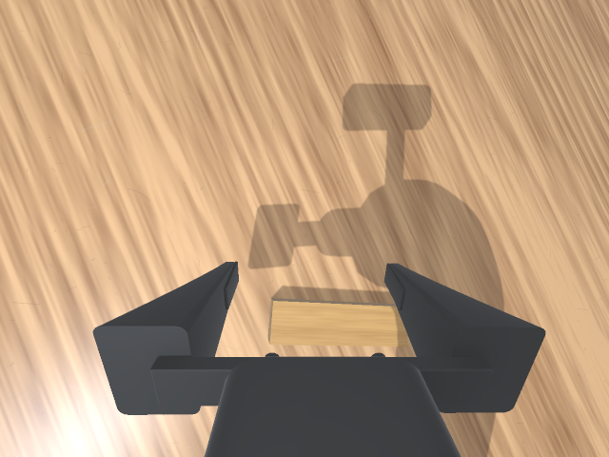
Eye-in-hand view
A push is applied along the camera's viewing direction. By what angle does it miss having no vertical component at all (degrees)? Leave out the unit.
76

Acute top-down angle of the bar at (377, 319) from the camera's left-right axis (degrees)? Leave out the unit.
4

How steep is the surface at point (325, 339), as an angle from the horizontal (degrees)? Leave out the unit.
0

